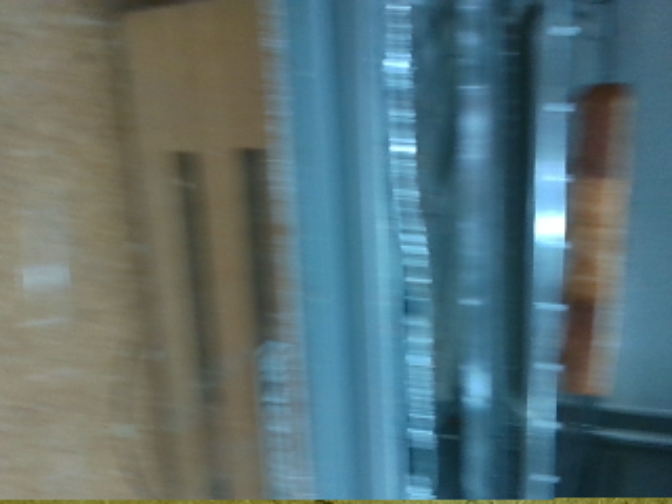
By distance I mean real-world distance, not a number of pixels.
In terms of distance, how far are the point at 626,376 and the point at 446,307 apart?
0.559 ft

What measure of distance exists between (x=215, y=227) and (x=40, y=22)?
0.244 feet

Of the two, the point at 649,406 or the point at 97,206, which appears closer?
the point at 97,206

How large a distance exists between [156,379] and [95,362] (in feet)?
0.10

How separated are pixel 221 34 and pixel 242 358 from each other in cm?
10.2

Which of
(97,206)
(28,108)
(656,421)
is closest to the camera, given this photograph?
(28,108)

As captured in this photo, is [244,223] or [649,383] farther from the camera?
[649,383]

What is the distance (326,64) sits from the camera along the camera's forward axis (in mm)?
177

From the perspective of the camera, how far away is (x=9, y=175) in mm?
170

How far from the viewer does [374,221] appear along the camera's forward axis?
189 mm

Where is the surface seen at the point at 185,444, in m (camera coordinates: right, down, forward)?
(-0.057, 0.070, 0.231)

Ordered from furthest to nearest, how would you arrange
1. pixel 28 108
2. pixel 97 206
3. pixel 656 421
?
pixel 656 421 → pixel 97 206 → pixel 28 108

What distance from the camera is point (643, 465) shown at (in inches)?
14.51

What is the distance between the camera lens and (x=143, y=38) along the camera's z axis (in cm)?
19.6

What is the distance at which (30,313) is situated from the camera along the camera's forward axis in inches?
7.05

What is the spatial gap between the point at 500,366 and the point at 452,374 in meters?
0.03

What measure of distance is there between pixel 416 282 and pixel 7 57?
0.424 feet

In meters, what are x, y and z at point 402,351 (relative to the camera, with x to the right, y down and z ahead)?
(0.018, 0.032, 0.203)

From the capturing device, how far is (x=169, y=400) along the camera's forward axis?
227mm

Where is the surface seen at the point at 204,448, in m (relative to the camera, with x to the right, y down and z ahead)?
(-0.050, 0.071, 0.231)

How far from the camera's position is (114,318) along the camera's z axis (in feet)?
0.68

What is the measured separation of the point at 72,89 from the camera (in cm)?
18.5

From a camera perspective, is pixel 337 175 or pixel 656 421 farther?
pixel 656 421
